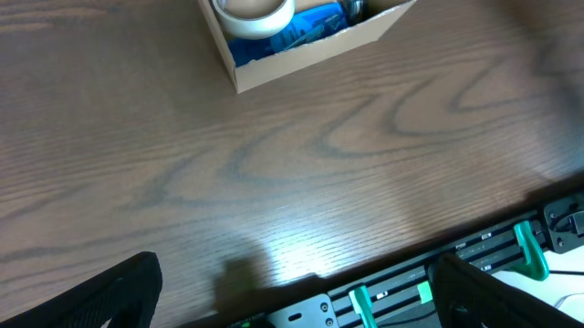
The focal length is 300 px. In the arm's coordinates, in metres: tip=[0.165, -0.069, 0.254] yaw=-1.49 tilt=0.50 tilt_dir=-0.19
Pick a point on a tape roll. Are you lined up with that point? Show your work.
Tape roll: pixel (256, 28)
Going straight down, the gripper lands at: (261, 199)
Error right in the picture ≈ -0.008 m
Error up in the picture ≈ 0.185 m
Picture right, in the arm's axes = (cos(yaw), sin(yaw)) = (cos(-1.49), sin(-1.49)) = (0.081, -0.997)
Picture up, in the arm's axes = (-sin(yaw), cos(yaw)) = (0.997, 0.081)
Move = error right · picture right + error up · picture up = -0.008 · (0.081, -0.997) + 0.185 · (0.997, 0.081) = (0.184, 0.023) m
New position = tip + move = (0.165, -0.069) + (0.184, 0.023) = (0.349, -0.046) m
Length of the move = √(0.184² + 0.023²) = 0.185 m
Lined up (within 0.02 m)? 0.185 ≥ 0.02, so no
